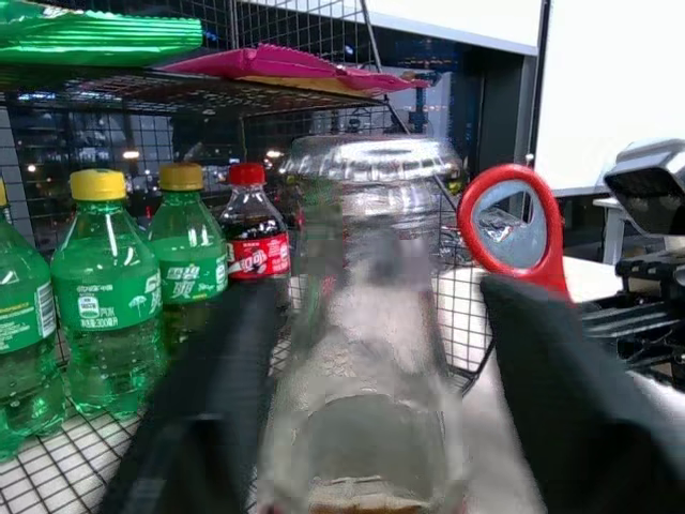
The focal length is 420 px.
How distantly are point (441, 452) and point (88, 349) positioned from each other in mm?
239

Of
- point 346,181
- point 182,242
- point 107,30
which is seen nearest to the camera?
point 346,181

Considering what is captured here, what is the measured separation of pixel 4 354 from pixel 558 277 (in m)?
0.28

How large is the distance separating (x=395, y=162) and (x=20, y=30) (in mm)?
131

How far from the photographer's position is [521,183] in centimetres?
16.8

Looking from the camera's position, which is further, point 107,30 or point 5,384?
point 5,384

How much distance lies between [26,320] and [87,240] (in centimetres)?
5.3

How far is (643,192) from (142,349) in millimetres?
296

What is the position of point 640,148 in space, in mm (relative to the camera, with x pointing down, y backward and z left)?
(-50, -190, -135)

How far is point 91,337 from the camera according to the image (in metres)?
0.25

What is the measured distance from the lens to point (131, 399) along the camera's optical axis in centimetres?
28.1

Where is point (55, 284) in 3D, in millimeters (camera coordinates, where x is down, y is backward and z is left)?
(15, -245, 169)

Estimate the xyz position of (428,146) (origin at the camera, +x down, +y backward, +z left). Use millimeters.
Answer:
(-24, -89, -18)

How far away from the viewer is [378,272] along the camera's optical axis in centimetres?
9.2

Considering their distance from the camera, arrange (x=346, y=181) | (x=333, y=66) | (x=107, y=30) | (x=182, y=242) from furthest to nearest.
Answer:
(x=182, y=242)
(x=333, y=66)
(x=107, y=30)
(x=346, y=181)

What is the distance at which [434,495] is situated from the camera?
0.10 metres

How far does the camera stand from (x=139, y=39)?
15.4 centimetres

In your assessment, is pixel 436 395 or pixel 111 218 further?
pixel 111 218

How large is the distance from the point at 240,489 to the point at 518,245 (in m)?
0.14

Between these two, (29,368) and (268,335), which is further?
(29,368)

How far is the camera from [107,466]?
0.806ft

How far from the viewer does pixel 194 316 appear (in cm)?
30.9

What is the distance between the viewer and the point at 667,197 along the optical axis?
0.18 metres
